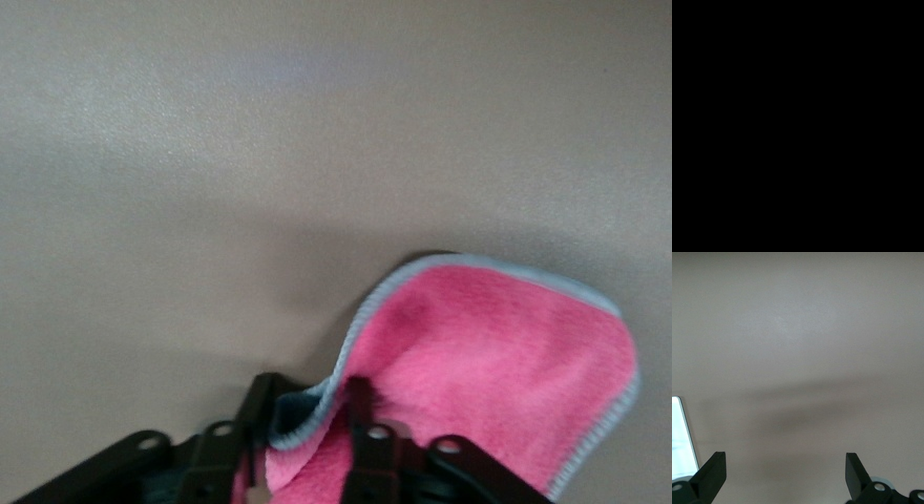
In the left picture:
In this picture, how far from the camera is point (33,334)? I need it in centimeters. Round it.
around 15 cm
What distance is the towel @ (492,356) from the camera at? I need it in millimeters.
around 140 mm
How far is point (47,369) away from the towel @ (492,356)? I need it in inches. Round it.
around 7 in
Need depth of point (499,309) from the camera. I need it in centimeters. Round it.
around 14 cm
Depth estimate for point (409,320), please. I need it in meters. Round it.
around 0.14 m
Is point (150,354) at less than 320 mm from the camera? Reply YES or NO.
YES
